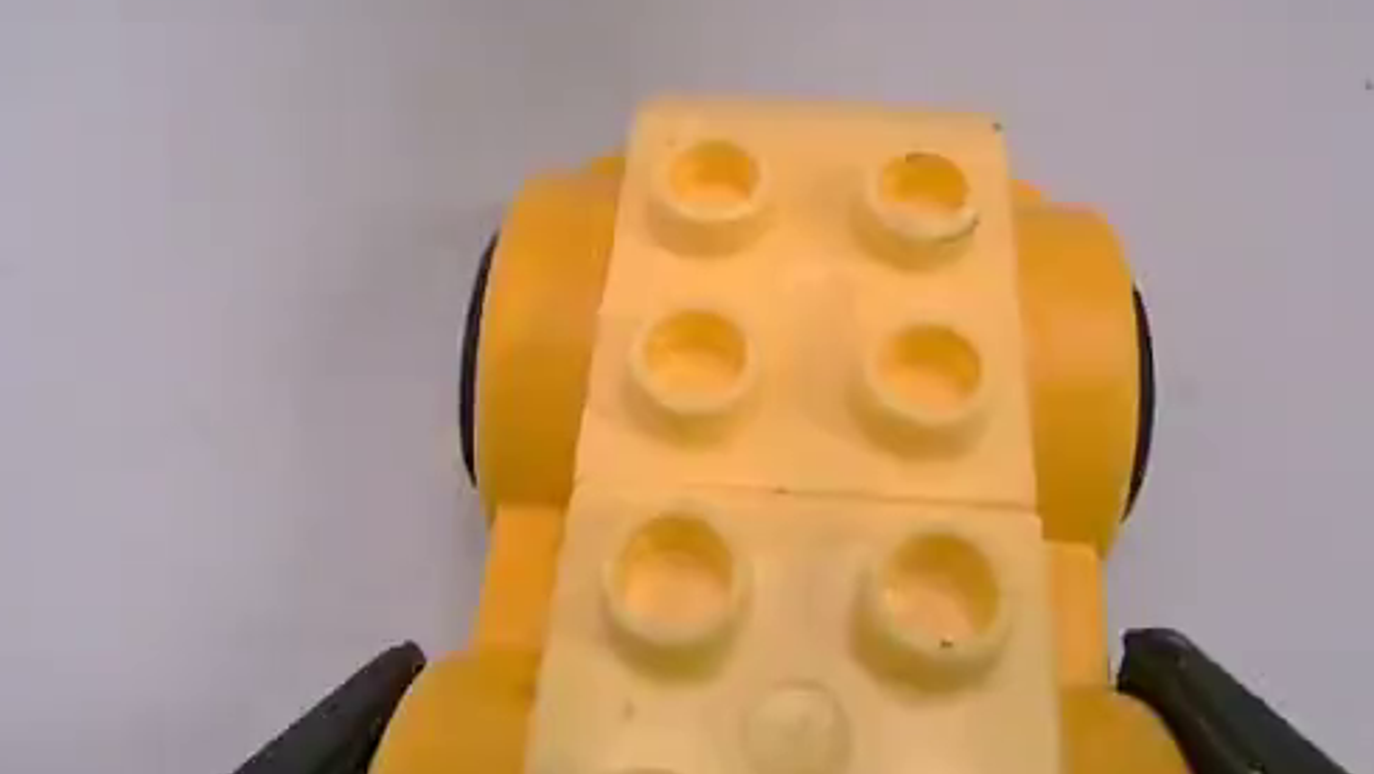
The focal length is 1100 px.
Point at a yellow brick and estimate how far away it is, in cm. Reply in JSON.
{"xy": [794, 755], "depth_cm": 6.6}
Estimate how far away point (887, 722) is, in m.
0.068
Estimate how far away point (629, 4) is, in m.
0.158
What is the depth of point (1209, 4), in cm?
16.4
